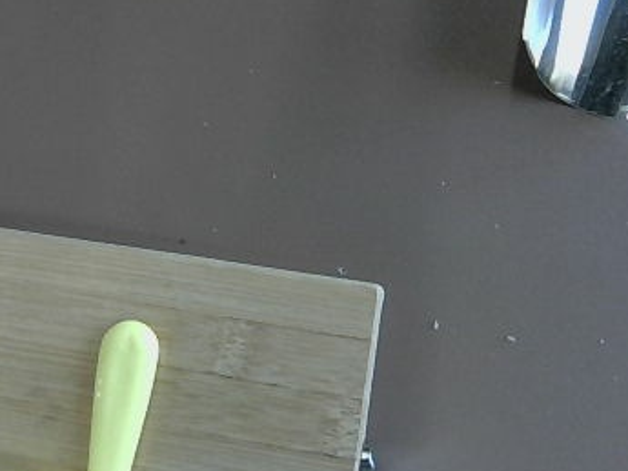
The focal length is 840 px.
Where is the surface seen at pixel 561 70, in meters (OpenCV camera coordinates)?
(0.094, -0.063, 0.314)

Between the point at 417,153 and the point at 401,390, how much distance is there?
0.306ft

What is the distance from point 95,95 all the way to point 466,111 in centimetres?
15.4

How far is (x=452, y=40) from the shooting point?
331 mm

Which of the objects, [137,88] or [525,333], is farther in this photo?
[137,88]

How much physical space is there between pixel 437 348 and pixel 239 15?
0.157 meters

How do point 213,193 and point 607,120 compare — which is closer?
point 607,120

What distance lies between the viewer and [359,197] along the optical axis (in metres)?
0.336

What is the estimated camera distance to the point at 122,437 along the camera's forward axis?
32.3cm

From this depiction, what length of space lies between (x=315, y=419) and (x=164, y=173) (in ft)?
0.381

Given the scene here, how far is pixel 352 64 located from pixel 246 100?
0.150 feet

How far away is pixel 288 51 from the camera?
340 mm

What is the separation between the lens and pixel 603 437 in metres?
0.322

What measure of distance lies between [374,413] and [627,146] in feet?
0.470

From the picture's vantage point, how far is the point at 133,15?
0.350 metres

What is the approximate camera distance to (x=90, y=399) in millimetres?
333

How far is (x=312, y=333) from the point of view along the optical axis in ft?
1.057

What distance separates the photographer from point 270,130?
34.1 cm

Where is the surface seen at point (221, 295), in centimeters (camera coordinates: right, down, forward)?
(-3.6, 2.3, 32.7)

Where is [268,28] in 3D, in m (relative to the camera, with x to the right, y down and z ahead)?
(-0.019, -0.085, 0.342)
